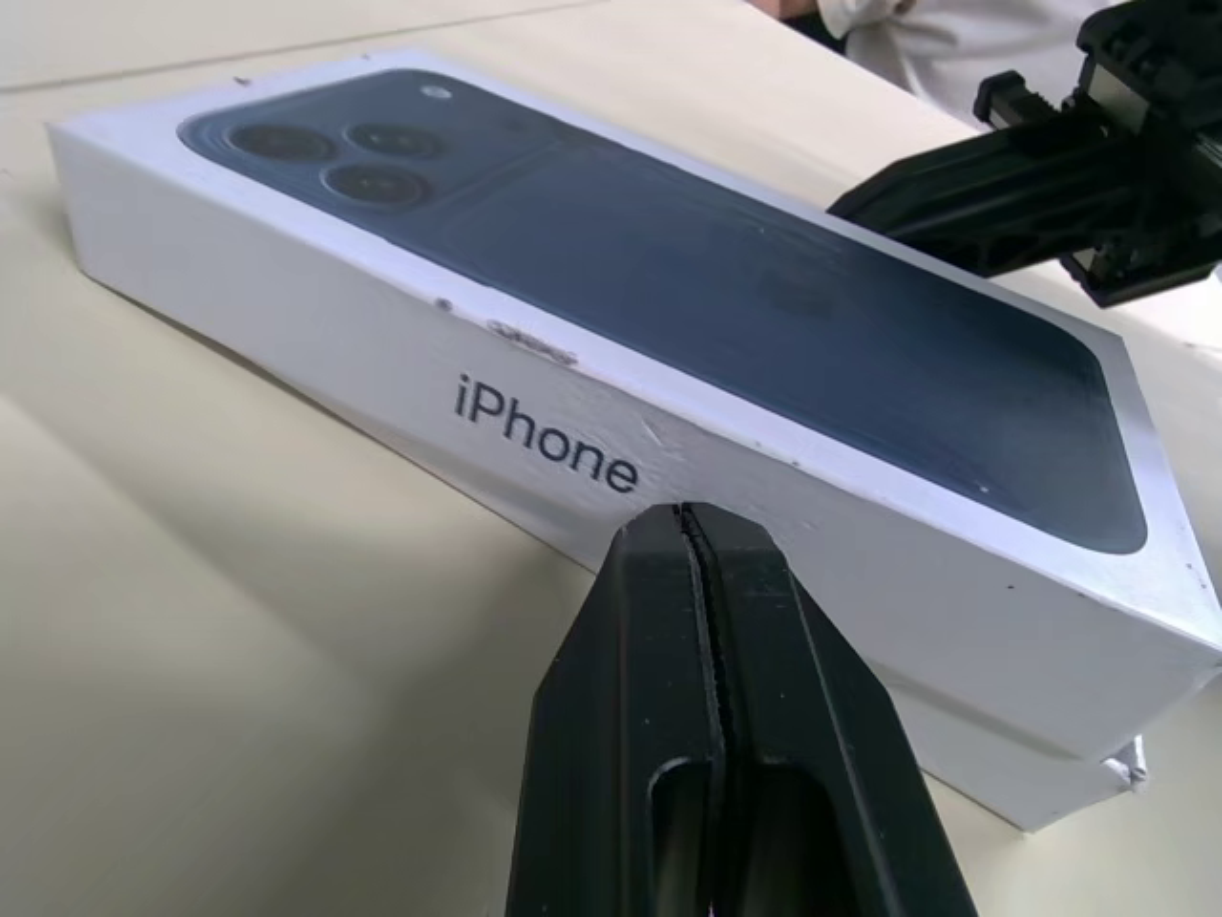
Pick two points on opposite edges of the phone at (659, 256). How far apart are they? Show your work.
Actual size ≈ 16.1 cm
Endpoints: (291, 94), (1126, 462)
Size in pixels = √((1126 - 291)² + (462 - 94)²) = 912 px
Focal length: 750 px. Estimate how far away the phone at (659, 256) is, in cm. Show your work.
Distance = focal length × actual size / size in pixels = 750 × 16.1 / 912 = 13.2 cm
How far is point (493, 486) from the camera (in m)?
0.117
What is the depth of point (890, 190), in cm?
17.6
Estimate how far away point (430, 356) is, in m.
0.108
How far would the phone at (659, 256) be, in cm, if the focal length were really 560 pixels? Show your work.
Distance = focal length × actual size / size in pixels = 560 × 16.1 / 912 = 9.9 cm
